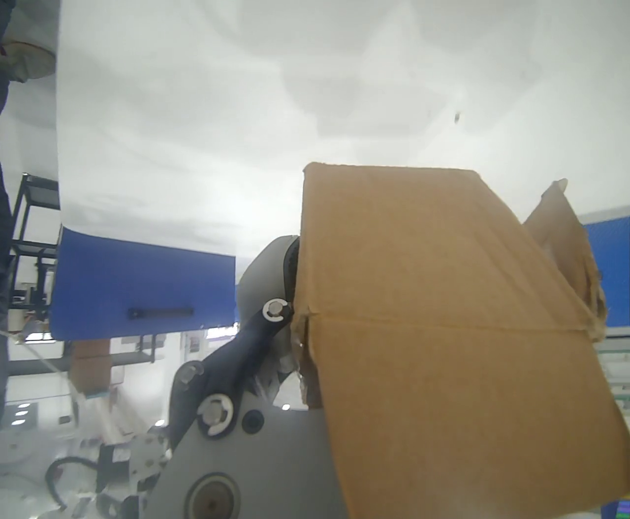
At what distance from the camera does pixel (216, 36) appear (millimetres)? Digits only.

108

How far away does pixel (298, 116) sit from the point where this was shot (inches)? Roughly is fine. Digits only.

6

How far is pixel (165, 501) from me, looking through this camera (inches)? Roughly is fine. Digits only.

2

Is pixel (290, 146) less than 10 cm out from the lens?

no

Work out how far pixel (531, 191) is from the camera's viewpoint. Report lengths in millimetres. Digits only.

283

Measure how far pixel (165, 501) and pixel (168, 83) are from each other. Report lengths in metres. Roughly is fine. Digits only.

0.18

